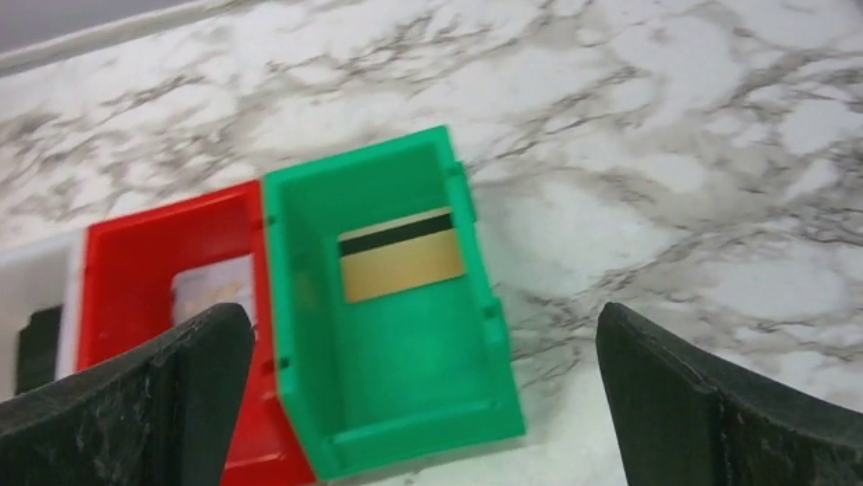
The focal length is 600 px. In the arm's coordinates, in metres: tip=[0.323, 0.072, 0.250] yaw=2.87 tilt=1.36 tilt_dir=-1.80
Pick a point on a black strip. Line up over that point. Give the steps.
Black strip: pixel (432, 224)
Going straight down, the gripper lands at: (513, 457)
Gap right in the picture: about -0.045 m
Gap up in the picture: about 0.154 m
Picture right, in the arm's axes = (cos(yaw), sin(yaw)) = (cos(2.87), sin(2.87)) = (-0.963, 0.268)
Picture up, in the arm's axes = (-sin(yaw), cos(yaw)) = (-0.268, -0.963)
Move = gap right * picture right + gap up * picture up = -0.045 * (-0.963, 0.268) + 0.154 * (-0.268, -0.963) = (0.002, -0.160) m
New position = tip + move = (0.323, 0.072) + (0.002, -0.160) = (0.325, -0.088) m
Distance to move = sqrt(0.002^2 + (-0.160)^2) = 0.160 m
Lined up already (within 0.02 m)? 0.160 >= 0.02, so no
